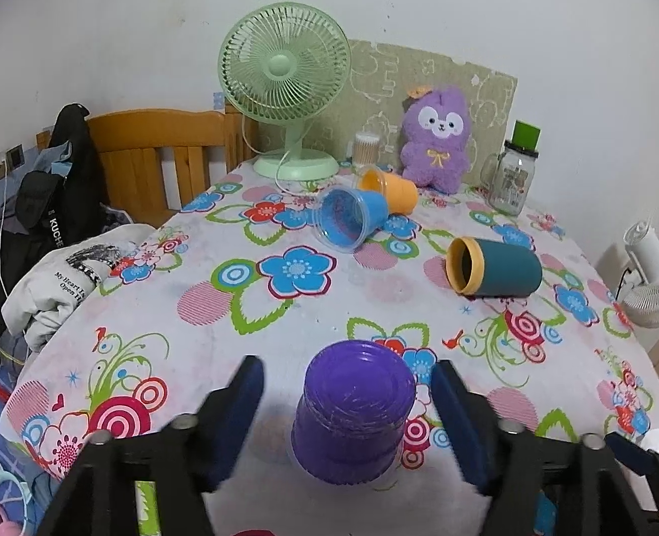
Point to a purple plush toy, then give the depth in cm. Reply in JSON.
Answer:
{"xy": [436, 138], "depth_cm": 52.9}

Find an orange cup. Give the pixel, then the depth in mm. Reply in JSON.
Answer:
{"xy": [389, 189], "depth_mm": 410}

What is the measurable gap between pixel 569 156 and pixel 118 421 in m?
0.92

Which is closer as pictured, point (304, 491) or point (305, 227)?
point (304, 491)

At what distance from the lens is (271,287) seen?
0.31 metres

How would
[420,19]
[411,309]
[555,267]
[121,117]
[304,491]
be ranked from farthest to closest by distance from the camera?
[121,117] → [420,19] → [555,267] → [411,309] → [304,491]

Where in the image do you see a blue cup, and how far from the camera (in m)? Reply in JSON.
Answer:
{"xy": [349, 219], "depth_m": 0.396}

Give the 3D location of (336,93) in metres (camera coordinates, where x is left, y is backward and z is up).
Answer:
(-0.009, -0.455, 0.290)

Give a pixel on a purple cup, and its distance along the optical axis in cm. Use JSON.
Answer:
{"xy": [354, 412], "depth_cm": 12.2}

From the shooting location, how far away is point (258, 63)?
0.40 meters

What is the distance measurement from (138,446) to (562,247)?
0.62 metres

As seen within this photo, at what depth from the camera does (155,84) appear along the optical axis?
2.019ft

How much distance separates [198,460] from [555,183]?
2.746 ft

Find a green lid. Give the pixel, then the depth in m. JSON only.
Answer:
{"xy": [526, 136], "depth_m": 0.447}

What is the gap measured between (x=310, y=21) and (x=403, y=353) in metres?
0.48

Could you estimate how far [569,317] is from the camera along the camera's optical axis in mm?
296

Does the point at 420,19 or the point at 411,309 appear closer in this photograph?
the point at 411,309

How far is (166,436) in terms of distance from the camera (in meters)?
0.06

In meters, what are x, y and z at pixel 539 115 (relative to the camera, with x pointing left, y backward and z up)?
(-0.472, -0.520, 0.355)

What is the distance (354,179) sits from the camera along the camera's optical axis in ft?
1.92

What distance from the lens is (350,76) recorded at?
0.57 meters

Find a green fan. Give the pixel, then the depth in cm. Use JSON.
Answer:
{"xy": [287, 86], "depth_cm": 42.1}

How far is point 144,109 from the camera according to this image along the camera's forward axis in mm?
639
